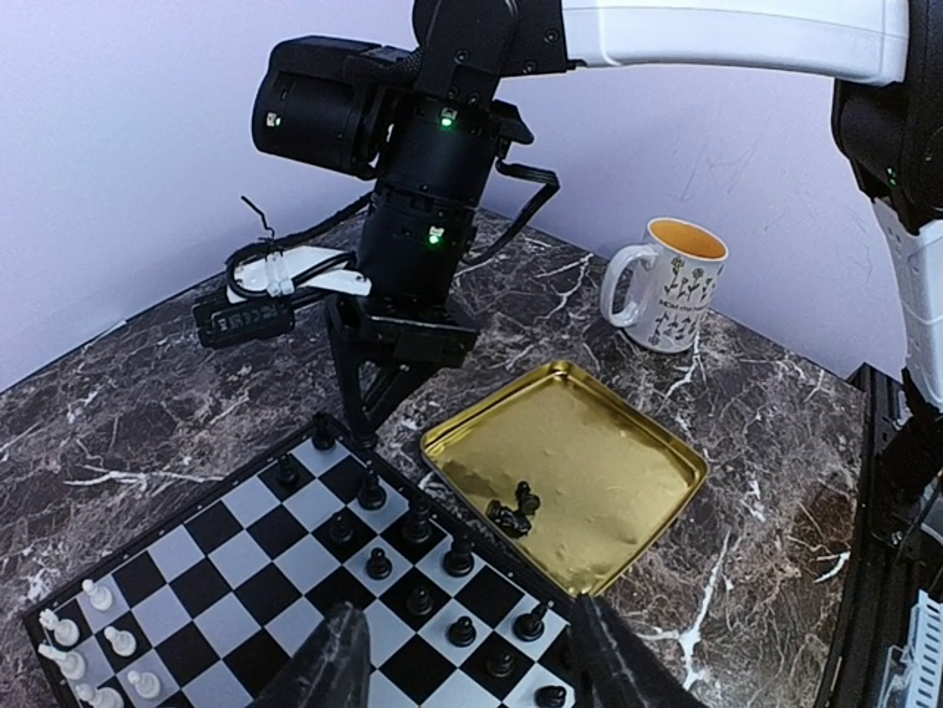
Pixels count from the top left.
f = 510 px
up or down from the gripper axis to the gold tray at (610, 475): down
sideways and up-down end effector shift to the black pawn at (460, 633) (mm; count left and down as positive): 2, 160
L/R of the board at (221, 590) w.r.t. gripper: left
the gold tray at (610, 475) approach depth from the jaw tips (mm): 243
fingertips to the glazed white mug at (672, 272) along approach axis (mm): 375
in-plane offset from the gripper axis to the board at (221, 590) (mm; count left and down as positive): 148, 150
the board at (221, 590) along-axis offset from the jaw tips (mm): 119
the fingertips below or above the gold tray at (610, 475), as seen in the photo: below
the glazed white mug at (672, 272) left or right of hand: right
